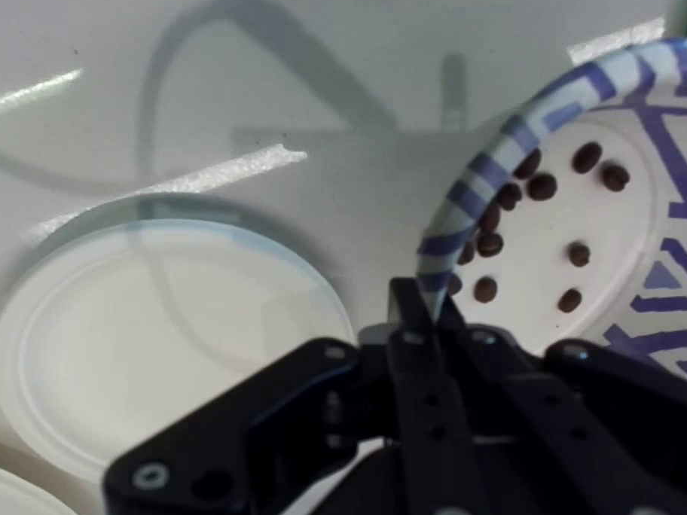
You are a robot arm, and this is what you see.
<question>What distance is the surface at (x=6, y=282) from the camera at?</question>
<answer>It's roughly 208 mm from the lens.</answer>
<question>For this photo, is the surface at (x=215, y=184) or the surface at (x=49, y=46) closer to the camera?</question>
<answer>Pretty sure it's the surface at (x=49, y=46).</answer>
<question>Distance, the surface at (x=368, y=190) to the surface at (x=215, y=184)?</question>
<answer>Just about 59 mm.</answer>
<question>I'd like the distance from the camera to the surface at (x=368, y=190).</question>
<answer>The depth is 219 mm.</answer>
<question>Work out which of the surface at (x=529, y=415) and the surface at (x=417, y=23) is closer to the camera.</question>
<answer>The surface at (x=529, y=415), I think.</answer>
